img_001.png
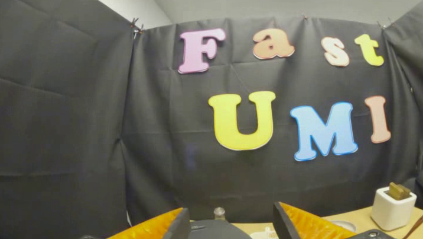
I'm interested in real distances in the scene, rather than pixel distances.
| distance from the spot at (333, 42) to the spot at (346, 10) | 203.4 cm. |
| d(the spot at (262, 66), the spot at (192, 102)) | 48.2 cm. |
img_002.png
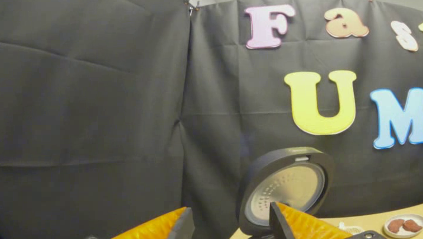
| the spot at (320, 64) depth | 80.9 cm. |
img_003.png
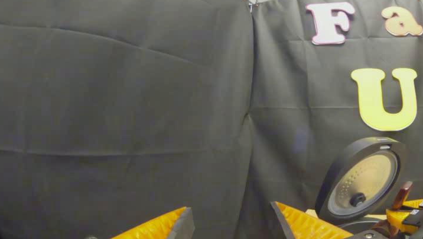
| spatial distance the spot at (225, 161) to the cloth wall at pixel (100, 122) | 59.7 cm. |
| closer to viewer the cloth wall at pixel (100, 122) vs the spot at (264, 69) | The cloth wall at pixel (100, 122). |
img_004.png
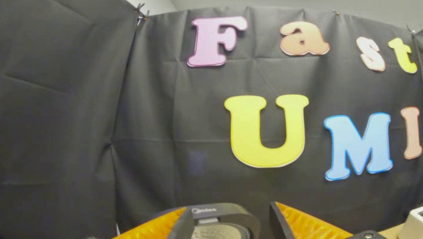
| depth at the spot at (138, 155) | 86.8 cm. |
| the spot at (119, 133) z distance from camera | 92.3 cm. |
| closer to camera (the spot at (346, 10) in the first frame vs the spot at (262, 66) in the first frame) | The spot at (262, 66) in the first frame. |
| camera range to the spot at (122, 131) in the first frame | 112.1 cm. |
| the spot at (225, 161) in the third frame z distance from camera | 89.7 cm. |
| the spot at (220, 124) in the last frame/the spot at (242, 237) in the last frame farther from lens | The spot at (220, 124) in the last frame. |
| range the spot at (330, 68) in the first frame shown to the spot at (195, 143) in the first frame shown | 94.4 cm. |
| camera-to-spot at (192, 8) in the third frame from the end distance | 121.9 cm. |
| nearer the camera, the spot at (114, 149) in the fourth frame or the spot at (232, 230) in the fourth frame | The spot at (232, 230) in the fourth frame. |
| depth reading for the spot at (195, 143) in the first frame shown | 102.2 cm. |
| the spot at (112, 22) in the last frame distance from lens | 87.7 cm. |
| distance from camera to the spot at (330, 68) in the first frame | 93.6 cm. |
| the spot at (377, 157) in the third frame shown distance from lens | 32.7 cm. |
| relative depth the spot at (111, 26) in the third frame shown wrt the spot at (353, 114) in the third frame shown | -16.4 cm. |
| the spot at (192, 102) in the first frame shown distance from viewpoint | 108.5 cm. |
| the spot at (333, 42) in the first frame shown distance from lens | 95.5 cm. |
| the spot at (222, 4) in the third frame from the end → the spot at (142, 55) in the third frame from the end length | 75.4 cm. |
